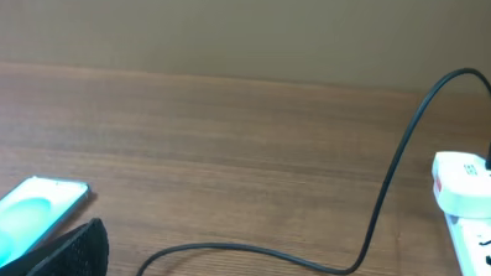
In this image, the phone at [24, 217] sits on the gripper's left.
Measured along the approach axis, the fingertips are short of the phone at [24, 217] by 19.4 centimeters.
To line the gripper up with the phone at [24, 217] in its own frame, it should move 24.0 centimeters to the left and 16.5 centimeters down.
